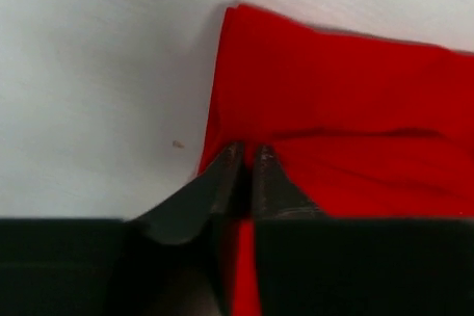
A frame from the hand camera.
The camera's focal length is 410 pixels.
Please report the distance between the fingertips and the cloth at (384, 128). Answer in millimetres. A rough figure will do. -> 71 mm in a straight line.
